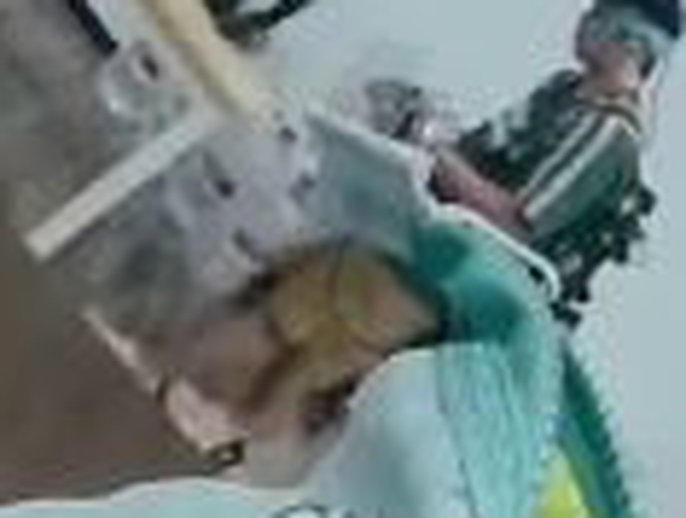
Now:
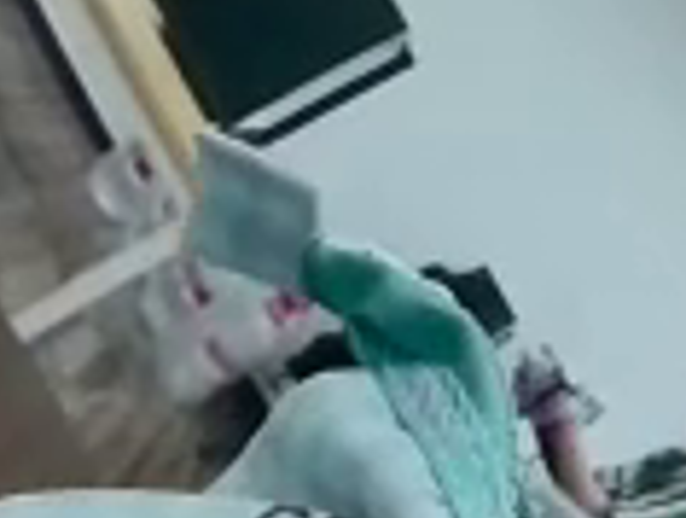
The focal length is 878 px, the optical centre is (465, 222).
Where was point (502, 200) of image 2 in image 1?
[515, 59]
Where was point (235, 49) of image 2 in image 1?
out of view
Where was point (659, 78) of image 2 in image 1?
out of view
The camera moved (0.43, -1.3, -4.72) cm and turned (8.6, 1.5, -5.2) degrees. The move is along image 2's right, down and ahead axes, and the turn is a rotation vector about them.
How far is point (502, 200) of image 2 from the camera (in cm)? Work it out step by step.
In image 1: (515, 59)
Lens distortion: small
Corrected for the turn = (515, 59) rotated by (-8.6, -1.5, 5.2) degrees = (500, 197)
Parallax in y = 197 - 200 = -3 px, too small to triangulate
Depth ≈ 351.3 cm
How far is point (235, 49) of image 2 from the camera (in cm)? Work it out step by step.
In image 1: out of view, so can't triangulate
Depth ≈ 184.1 cm
